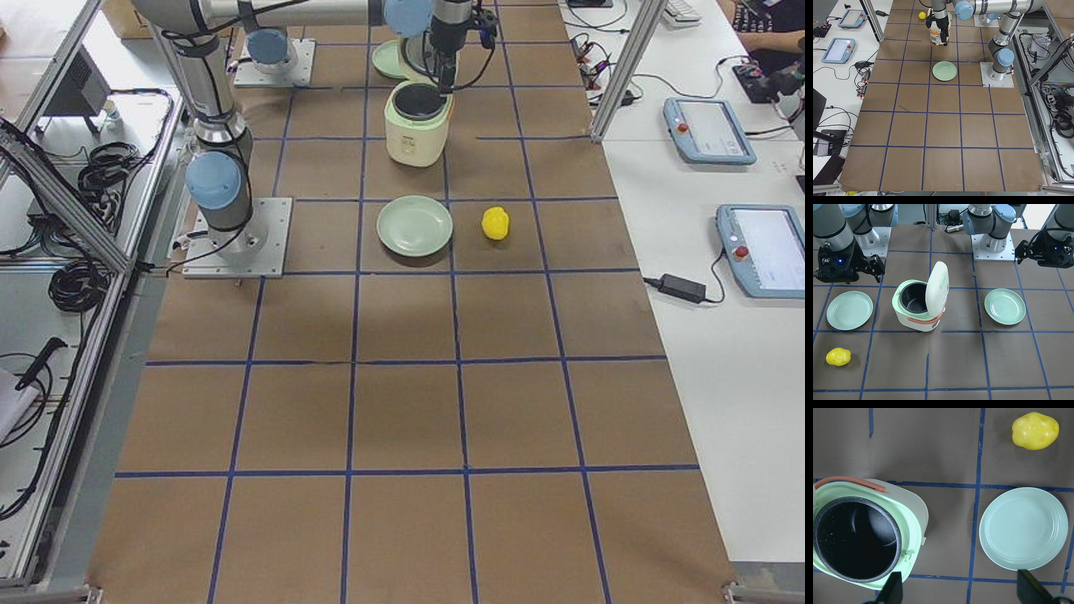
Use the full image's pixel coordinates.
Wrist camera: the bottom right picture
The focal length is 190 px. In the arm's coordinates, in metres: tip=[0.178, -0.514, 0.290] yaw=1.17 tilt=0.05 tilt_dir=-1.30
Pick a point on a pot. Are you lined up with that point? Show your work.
Pot: pixel (856, 542)
Where the gripper would land: (955, 512)
Gap right in the picture ≈ -0.195 m
Gap up in the picture ≈ -0.041 m
Picture right, in the arm's axes = (cos(yaw), sin(yaw)) = (cos(1.17), sin(1.17)) = (0.390, 0.921)
Picture up, in the arm's axes = (-sin(yaw), cos(yaw)) = (-0.921, 0.390)
Move = gap right * picture right + gap up * picture up = -0.195 * (0.390, 0.921) + (-0.041) * (-0.921, 0.390) = (-0.038, -0.196) m
Goal = tip + move = (0.178, -0.514) + (-0.038, -0.196) = (0.140, -0.710) m
Length of the move = sqrt((-0.038)^2 + (-0.196)^2) = 0.200 m
Lined up (within 0.02 m)? 0.200 >= 0.02, so no
